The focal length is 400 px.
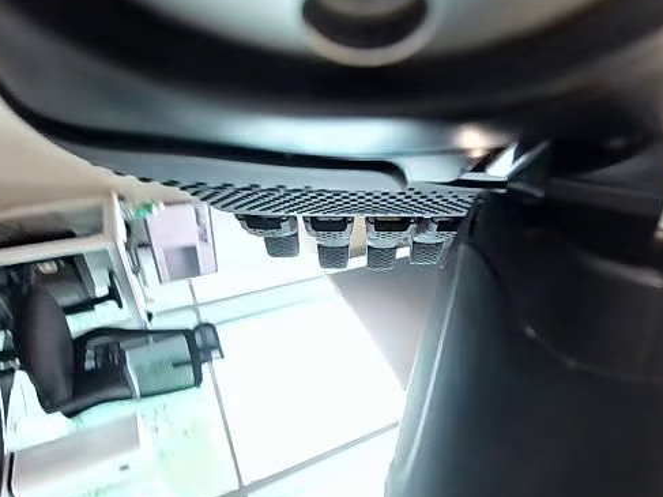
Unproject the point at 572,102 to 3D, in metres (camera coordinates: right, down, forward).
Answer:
(0.031, -0.019, 0.051)

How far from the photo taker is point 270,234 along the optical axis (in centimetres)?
12.5

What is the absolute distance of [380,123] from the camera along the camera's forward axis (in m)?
0.059

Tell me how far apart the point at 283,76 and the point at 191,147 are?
0.018 metres

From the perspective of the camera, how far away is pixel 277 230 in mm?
123

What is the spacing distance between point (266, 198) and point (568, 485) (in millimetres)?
73

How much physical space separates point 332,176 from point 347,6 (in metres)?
0.026

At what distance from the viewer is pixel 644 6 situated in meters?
0.046

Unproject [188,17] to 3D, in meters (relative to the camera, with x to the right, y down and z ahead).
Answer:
(-0.016, -0.027, 0.051)

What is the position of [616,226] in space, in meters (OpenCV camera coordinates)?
(0.039, -0.003, 0.054)

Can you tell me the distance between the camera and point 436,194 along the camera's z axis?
7.6cm

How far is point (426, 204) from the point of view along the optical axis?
0.273ft

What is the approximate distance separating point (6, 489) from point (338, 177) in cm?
238.6

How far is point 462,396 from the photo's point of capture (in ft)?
0.192

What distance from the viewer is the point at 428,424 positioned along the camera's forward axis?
64 mm

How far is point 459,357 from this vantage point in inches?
2.38
